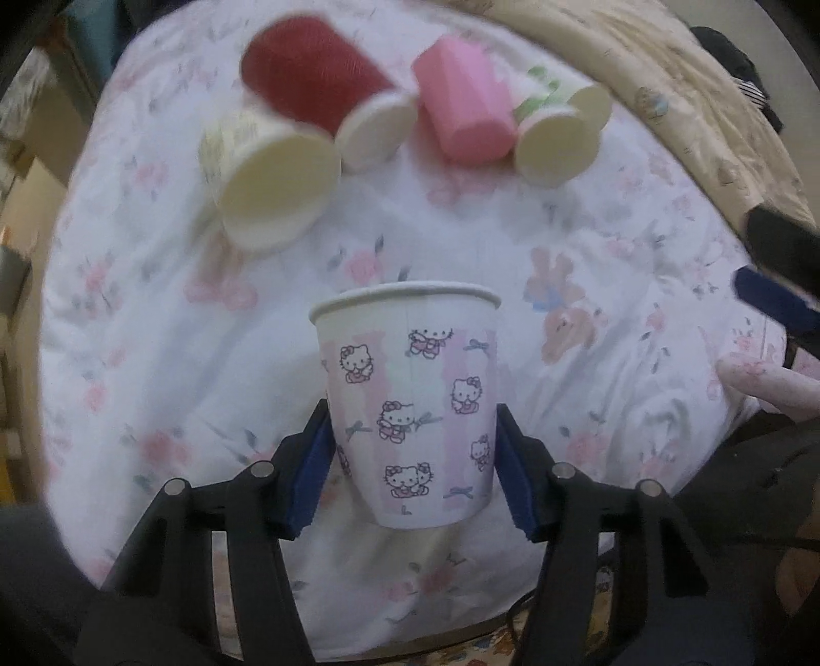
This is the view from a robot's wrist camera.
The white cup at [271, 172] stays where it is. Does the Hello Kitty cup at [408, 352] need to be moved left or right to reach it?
Left
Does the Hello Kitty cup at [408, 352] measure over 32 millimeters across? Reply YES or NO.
YES
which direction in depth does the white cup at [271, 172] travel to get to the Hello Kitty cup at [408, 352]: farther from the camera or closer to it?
Closer
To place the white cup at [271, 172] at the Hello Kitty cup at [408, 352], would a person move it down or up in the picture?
Down
